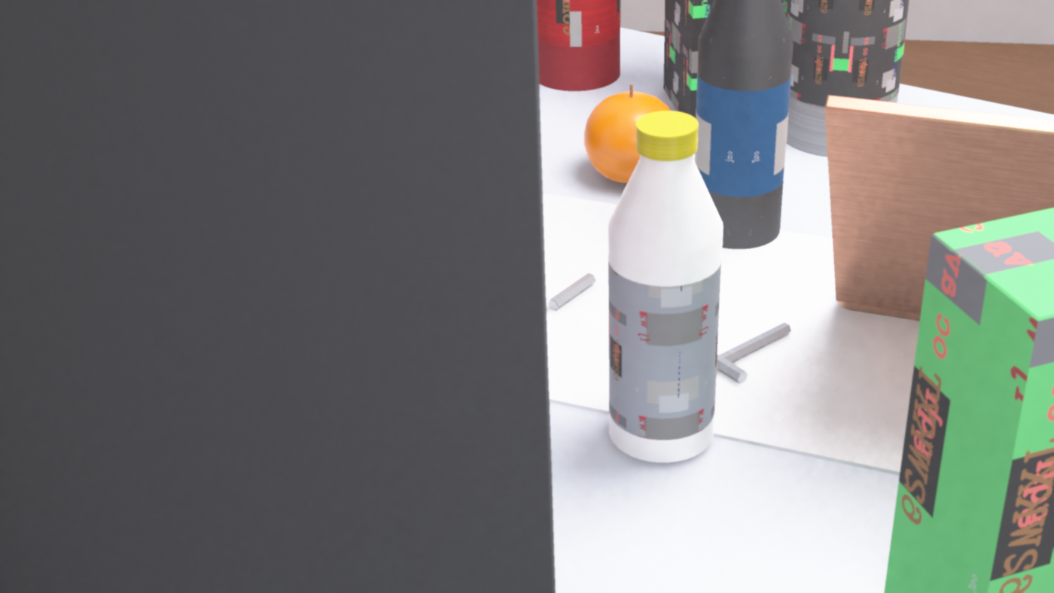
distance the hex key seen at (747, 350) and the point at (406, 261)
roughly 45.0 centimetres
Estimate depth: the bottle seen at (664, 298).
roughly 70.1 centimetres
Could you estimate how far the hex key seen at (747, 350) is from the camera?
roughly 83.5 centimetres
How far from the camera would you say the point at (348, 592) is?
roughly 49.4 centimetres
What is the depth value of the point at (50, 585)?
roughly 51.1 centimetres
